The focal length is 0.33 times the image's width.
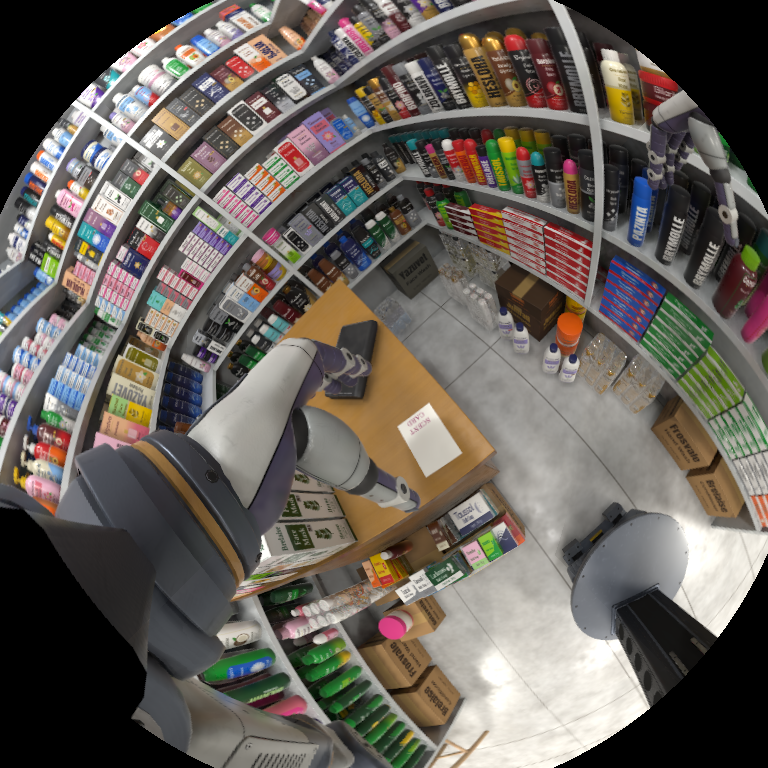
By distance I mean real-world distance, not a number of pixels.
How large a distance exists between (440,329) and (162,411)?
56.57 inches

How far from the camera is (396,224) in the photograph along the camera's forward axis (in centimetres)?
111.4

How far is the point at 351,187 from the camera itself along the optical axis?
2.867 feet

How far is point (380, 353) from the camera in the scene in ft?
1.474

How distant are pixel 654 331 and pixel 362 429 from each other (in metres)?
0.810

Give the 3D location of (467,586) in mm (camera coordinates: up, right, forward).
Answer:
(-850, 351, 782)

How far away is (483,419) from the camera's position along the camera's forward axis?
3.408 ft

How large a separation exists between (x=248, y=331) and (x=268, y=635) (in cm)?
138.5

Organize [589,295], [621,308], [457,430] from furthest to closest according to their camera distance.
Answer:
[589,295], [621,308], [457,430]

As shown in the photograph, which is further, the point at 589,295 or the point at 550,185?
the point at 589,295

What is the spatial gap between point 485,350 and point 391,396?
0.899 m

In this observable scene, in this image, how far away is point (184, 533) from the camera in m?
0.038

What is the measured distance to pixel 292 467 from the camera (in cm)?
8.3

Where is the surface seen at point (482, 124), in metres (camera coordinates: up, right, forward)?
(0.868, 0.329, 0.476)

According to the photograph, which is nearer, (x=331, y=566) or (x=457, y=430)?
(x=457, y=430)

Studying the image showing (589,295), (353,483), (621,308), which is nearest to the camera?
(353,483)

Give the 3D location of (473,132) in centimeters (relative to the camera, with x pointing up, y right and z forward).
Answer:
(84.0, 29.9, 50.5)

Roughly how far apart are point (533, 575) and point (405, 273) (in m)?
1.611

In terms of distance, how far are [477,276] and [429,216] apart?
0.445 metres

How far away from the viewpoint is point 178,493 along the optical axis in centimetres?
4.4

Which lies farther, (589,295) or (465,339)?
(465,339)

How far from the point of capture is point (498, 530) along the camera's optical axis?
0.579 meters

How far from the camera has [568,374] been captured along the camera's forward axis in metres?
0.824
